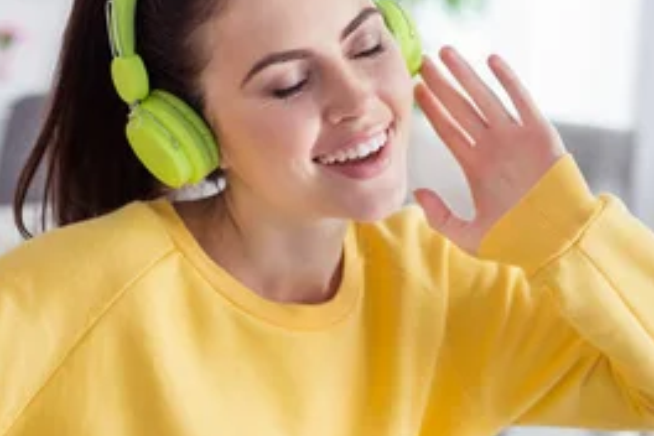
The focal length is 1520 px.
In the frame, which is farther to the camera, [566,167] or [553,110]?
[553,110]

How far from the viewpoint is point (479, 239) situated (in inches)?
45.9

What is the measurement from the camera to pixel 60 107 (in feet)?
4.07

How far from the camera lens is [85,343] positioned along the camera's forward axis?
1055 mm

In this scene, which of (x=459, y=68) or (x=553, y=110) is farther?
(x=553, y=110)

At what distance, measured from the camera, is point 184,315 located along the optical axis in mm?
1114

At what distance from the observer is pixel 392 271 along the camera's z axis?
1244mm

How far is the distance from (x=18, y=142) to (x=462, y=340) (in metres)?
3.30

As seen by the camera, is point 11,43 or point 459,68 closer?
point 459,68

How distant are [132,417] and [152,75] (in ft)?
0.89

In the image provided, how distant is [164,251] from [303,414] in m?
0.16

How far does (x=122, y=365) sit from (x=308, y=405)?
0.15 metres

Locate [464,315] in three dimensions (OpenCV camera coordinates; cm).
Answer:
(11, 8, 126)

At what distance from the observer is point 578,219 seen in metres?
1.14

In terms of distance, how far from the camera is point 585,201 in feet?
3.76

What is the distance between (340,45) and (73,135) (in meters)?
0.26

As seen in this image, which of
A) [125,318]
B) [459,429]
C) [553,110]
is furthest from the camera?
[553,110]

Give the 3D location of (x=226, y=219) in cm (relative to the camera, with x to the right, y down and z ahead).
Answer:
(-8, 0, 120)

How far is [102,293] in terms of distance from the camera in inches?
42.1

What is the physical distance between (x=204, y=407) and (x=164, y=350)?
5 centimetres

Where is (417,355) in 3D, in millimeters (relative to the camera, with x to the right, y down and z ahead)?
(72, 110, 1218)

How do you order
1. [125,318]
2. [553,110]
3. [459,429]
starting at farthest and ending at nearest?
[553,110], [459,429], [125,318]

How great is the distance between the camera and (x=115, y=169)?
1264mm
